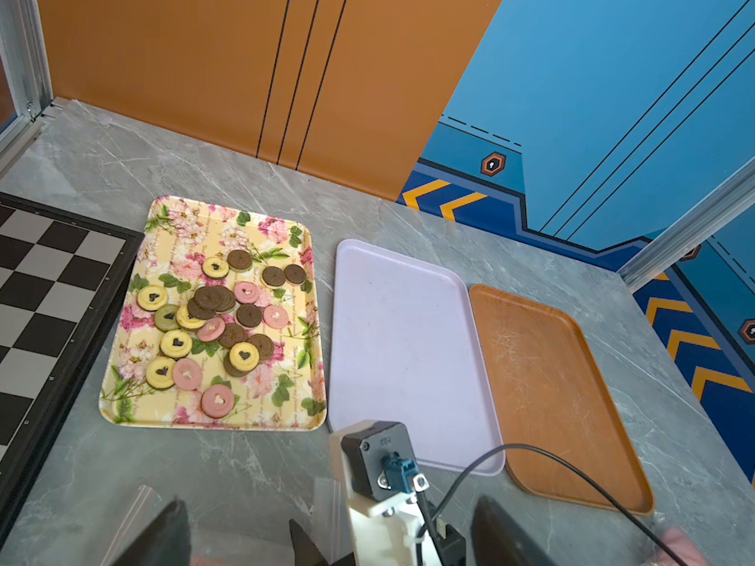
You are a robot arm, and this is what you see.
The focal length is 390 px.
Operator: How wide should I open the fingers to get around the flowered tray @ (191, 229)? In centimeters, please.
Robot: 21.4 cm
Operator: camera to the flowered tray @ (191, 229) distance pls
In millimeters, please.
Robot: 503 mm
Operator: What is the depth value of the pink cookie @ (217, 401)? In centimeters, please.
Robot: 37.6 cm
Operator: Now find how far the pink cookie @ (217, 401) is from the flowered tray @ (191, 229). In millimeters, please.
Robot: 231 mm
